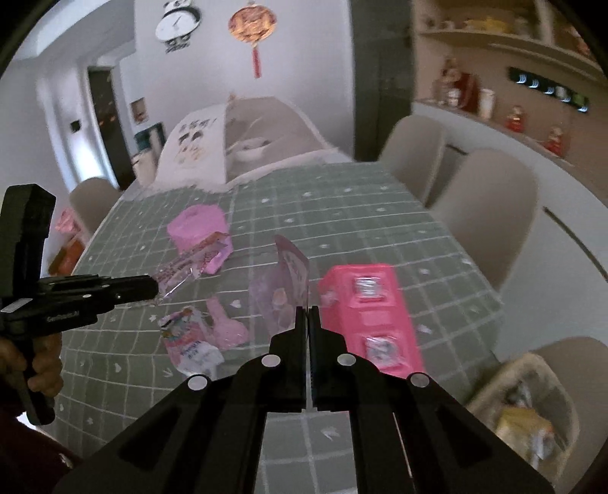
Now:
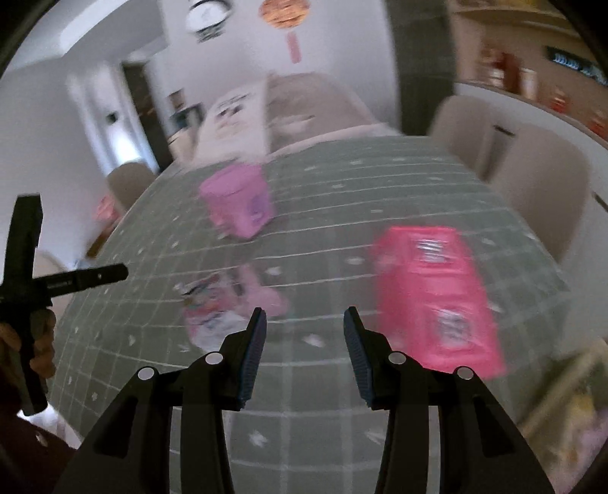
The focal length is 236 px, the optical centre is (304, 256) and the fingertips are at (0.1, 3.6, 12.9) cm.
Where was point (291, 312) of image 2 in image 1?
[252, 340]
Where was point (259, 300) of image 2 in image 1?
[226, 330]
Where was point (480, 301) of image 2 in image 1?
[407, 328]
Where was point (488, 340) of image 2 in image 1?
[411, 360]
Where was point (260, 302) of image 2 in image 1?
[227, 332]
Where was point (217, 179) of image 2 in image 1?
[185, 219]
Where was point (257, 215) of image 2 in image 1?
[219, 251]
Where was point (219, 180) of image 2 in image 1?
[188, 221]
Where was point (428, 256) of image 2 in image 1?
[365, 292]
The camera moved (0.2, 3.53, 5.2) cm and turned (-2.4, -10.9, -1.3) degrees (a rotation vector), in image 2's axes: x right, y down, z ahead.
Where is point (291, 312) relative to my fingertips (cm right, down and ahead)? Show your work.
Match in image 1: (252, 340)
Lens distortion: too large to triangulate
Depth ≈ 23.8 cm
Right of the camera ≈ -1.4 cm
Down from the camera ≈ 5.8 cm
Offset = (right, down, depth) - fingertips = (-1.4, 5.8, 23.8) - (0.1, 3.6, 12.9) = (-1.5, 2.2, 10.9) cm
Between the fingers? no
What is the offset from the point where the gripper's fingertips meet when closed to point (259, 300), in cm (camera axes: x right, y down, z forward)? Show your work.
Match in image 1: (226, 330)
Lens distortion: too large to triangulate
Depth ≈ 25.7 cm
Right of the camera ≈ -5.1 cm
Down from the camera ≈ 4.9 cm
Offset = (right, down, depth) - fingertips = (-5.1, 4.9, 25.7) - (0.1, 3.6, 12.9) = (-5.2, 1.3, 12.8) cm
Between the fingers? no
